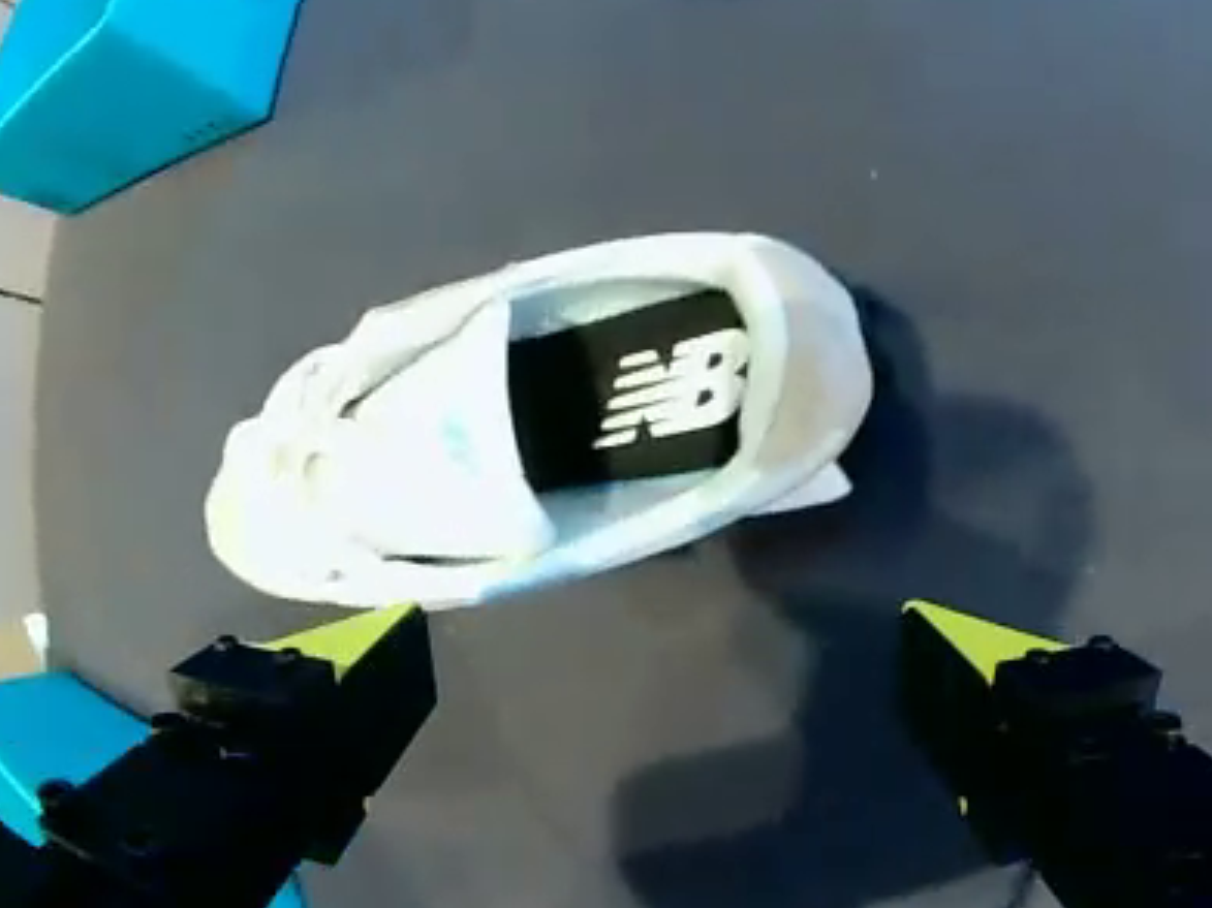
Tell me how far into the scene the white shoe sits, measured from the camera. (in mm) Return JSON.
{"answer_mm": 227}
Width across the white shoe, please. (in mm) Return JSON.
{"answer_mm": 88}
